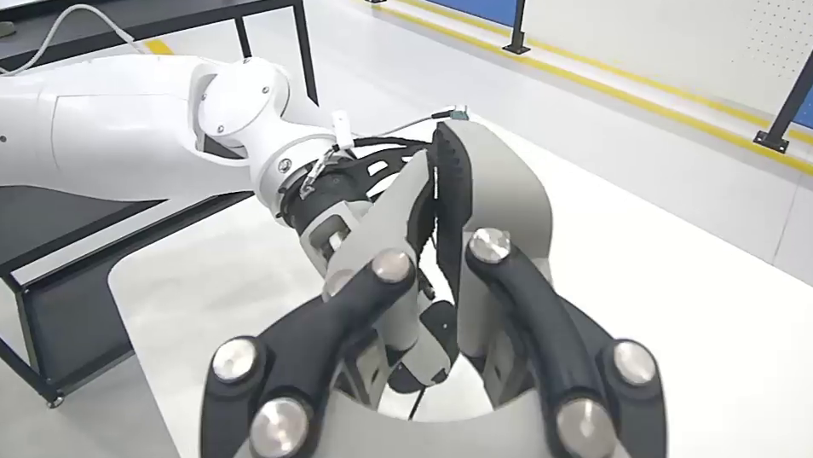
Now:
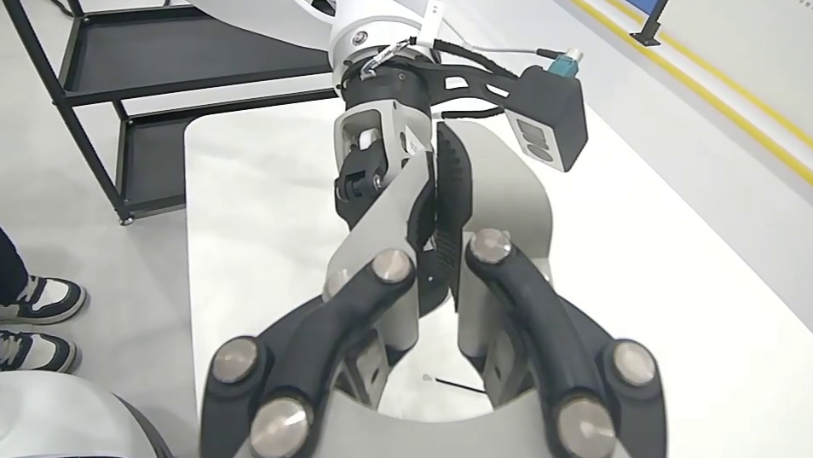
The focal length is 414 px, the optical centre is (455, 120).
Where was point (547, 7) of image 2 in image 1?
[426, 44]
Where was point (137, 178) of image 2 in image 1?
[52, 351]
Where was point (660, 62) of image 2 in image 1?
[536, 64]
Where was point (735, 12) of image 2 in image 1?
[582, 3]
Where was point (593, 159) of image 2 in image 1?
hidden
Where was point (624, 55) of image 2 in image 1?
[503, 67]
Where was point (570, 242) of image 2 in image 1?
hidden
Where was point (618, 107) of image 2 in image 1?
[517, 113]
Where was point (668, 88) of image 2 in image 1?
[553, 83]
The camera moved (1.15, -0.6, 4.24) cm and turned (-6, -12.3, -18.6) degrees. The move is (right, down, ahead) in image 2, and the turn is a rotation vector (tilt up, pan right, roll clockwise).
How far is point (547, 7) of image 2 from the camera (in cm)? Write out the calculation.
Match in image 1: (426, 44)
Lens distortion: small
With the camera's turn undone = (426, 44) rotated by (6, 12.3, 18.6) degrees = (548, 6)
Parallax in x = 548 - 547 = 1 px, too small to triangulate
Estimated depth ≈ 212.1 cm
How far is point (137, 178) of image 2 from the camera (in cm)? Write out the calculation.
Match in image 1: (52, 351)
Lens distortion: too large to triangulate
Estimated depth ≈ 96.1 cm
